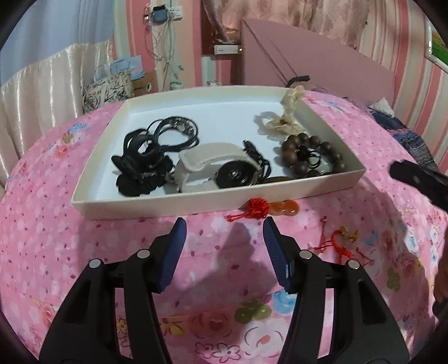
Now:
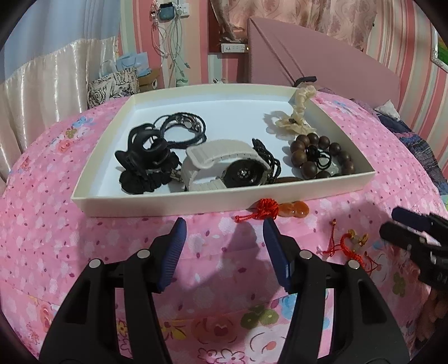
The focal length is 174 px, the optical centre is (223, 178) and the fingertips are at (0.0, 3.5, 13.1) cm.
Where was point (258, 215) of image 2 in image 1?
[250, 214]
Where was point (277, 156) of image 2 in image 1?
[268, 156]
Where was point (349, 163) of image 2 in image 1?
[340, 161]
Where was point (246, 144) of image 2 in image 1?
[237, 146]
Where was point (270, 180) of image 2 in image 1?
[261, 180]
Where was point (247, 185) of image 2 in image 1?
[238, 185]
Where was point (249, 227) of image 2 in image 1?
[242, 226]
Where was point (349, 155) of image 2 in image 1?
[340, 153]
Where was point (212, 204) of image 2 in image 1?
[204, 204]
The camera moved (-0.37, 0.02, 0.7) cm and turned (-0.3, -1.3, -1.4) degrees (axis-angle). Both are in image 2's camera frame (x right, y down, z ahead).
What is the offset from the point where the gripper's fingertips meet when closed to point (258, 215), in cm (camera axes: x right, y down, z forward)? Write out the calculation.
In image 1: (250, 214)
Lens distortion: small
Corrected for the turn = (250, 214) rotated by (0.3, 1.3, 1.4) degrees = (253, 214)
Disparity in x = 253 − 258 = -5 px, too small to triangulate
Depth ≈ 14.1 cm
Right of the camera ≈ 3.0 cm
Down from the camera ≈ 3.1 cm
From the fingertips = (right, down, depth) − fingertips = (3.0, 3.1, 14.1) − (0.0, 3.5, 13.1) = (3.0, -0.4, 1.0) cm
Between the fingers? maybe
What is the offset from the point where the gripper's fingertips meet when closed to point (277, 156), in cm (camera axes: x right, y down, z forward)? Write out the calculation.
In image 1: (268, 156)
Lens distortion: small
Corrected for the turn = (268, 156) rotated by (0.3, 1.3, 1.4) degrees = (273, 156)
Disparity in x = 273 − 277 = -4 px, too small to triangulate
Depth ≈ 20.1 cm
Right of the camera ≈ 6.5 cm
Down from the camera ≈ -2.7 cm
From the fingertips = (right, down, depth) − fingertips = (6.5, -2.7, 20.1) − (0.0, 3.5, 13.1) = (6.5, -6.2, 7.0) cm
Between the fingers? no
